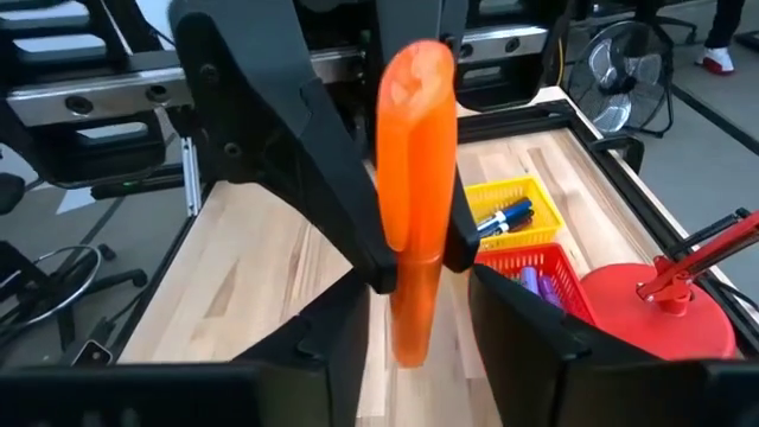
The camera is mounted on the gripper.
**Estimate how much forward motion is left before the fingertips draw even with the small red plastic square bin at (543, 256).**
about 31.7 cm

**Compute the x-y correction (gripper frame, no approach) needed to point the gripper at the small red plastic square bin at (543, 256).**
right: 17.7 cm, then down: 15.6 cm

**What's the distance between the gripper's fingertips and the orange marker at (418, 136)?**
about 5.8 cm

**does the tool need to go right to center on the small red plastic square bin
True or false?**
true

